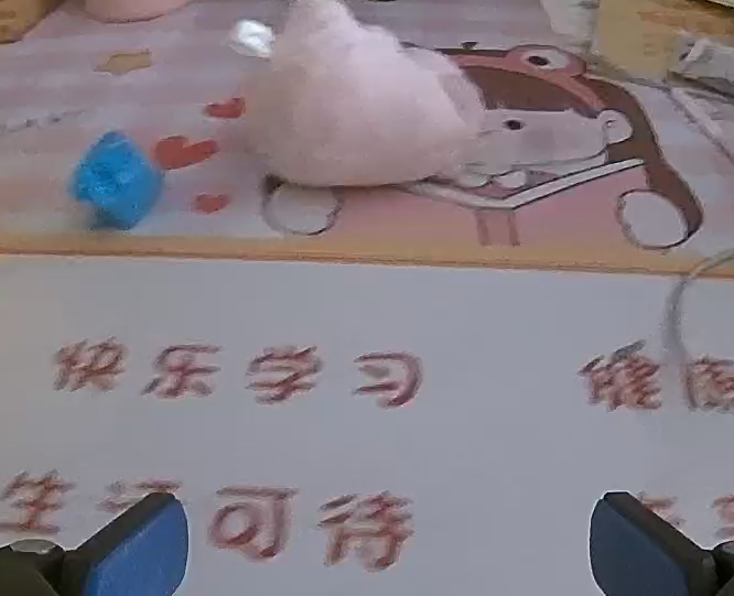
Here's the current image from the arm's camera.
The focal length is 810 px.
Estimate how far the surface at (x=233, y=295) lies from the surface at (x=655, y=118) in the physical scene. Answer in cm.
25.9 cm
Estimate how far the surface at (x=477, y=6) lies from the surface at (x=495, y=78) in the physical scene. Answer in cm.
11.7 cm
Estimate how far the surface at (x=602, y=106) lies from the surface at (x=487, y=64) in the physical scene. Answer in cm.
7.8 cm
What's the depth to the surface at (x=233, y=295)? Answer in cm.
32.5 cm
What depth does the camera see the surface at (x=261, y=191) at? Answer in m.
0.379 m
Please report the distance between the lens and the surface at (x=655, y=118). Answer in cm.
43.3 cm
